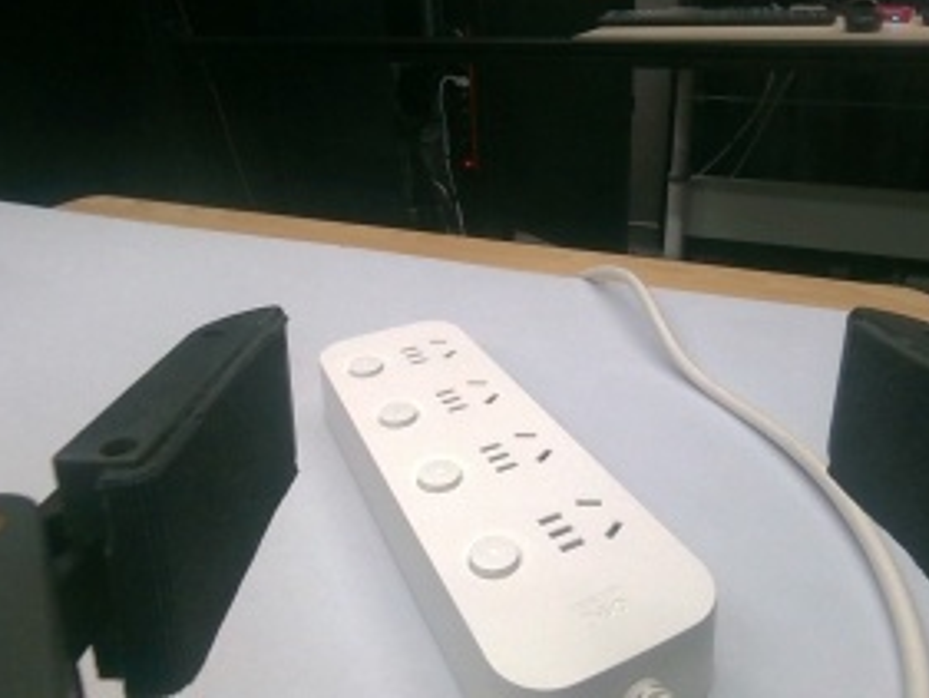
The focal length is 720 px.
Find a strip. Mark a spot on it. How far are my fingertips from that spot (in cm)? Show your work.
Where the fingertips would meet: at (538, 342), depth: about 11.2 cm
Strip: at (510, 514), depth: about 22.3 cm
Ahead = object depth - fingertip depth = 22.3 - 11.2 = 11.1 cm
Right of the fingertips: about 0.0 cm
Down from the fingertips: about 6.0 cm
Straight-line distance = sqrt(ahead^2 + right^2 + down^2) = sqrt(11.1^2 + 0.0^2 + 6.0^2) = 12.6 cm
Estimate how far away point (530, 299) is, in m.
0.45
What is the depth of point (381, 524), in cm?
25.7
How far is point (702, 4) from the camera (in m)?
1.68
